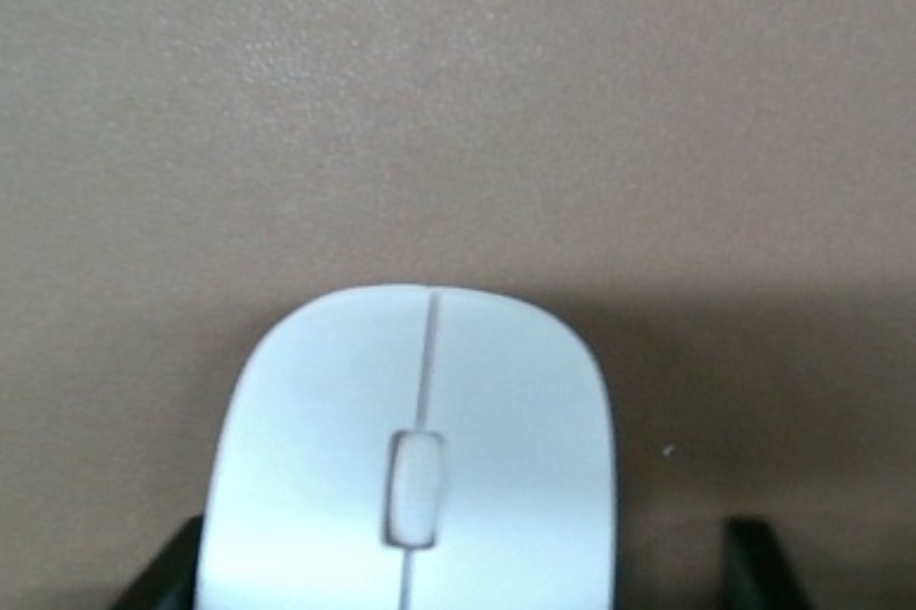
State the distance between the gripper fingertips and the mouse. No need to be exact.
Answer: 40mm
